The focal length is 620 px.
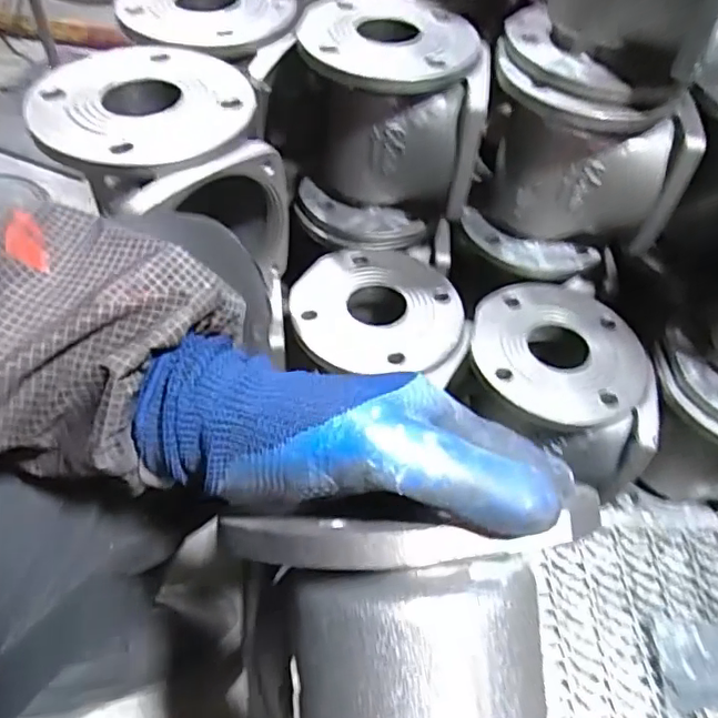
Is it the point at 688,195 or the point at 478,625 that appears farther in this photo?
the point at 688,195

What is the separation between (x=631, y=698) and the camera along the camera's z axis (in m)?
0.43

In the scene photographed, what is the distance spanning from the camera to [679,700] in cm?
42.8

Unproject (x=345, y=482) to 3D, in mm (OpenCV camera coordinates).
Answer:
(-5, 42, 209)

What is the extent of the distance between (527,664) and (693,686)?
0.802ft

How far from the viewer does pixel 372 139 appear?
0.63 metres

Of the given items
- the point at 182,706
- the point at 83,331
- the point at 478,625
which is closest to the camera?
the point at 83,331

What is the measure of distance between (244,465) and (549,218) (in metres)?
0.53

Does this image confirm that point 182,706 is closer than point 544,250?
Yes

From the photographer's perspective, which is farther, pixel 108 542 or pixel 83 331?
pixel 108 542

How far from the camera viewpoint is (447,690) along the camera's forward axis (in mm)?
243

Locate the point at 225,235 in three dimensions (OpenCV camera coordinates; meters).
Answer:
(-0.075, -0.069, 0.347)

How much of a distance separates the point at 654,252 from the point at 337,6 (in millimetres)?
418

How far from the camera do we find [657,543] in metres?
0.50

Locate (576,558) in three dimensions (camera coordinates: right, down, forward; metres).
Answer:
(0.172, 0.158, 0.489)

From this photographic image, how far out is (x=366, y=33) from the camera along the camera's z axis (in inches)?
23.65

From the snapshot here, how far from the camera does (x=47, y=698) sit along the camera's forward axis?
0.50 metres

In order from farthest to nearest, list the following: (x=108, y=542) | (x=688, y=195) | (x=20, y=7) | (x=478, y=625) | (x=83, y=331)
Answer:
(x=20, y=7) → (x=688, y=195) → (x=108, y=542) → (x=478, y=625) → (x=83, y=331)

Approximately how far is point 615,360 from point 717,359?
95 mm

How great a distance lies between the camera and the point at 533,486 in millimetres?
215

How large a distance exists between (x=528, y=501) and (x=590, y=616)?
0.31 metres

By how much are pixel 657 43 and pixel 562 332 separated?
26.6 cm

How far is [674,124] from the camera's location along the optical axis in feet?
1.84
